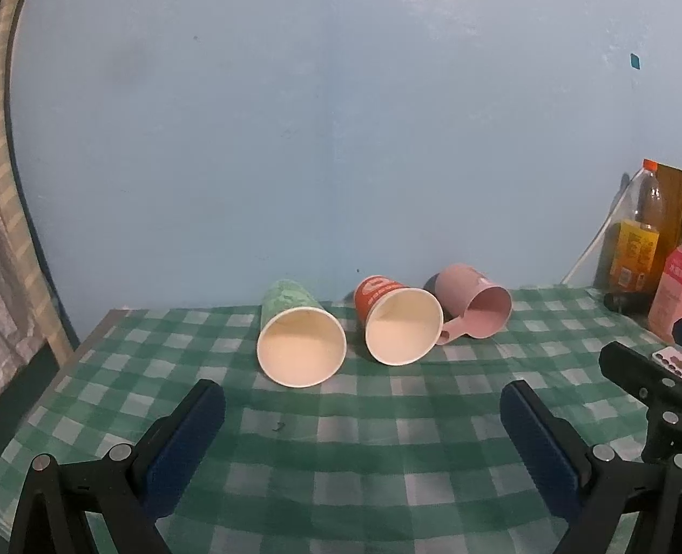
How far is pixel (202, 479) located from pixel (413, 153) (inches)?
Answer:
About 16.9 in.
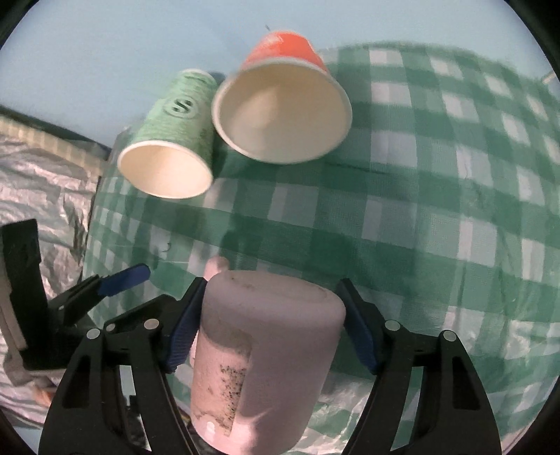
How far is pixel (184, 93) located from pixel (341, 359) (inches)?
Answer:
About 9.7 in.
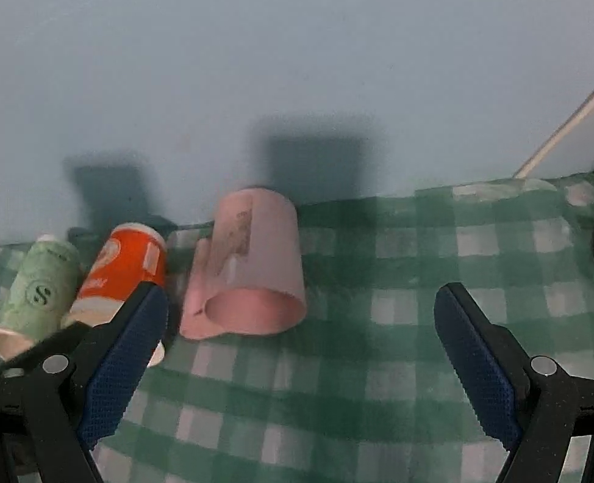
How far is pixel (577, 35) located from pixel (588, 81) (inches)?
Answer:
About 1.8 in.
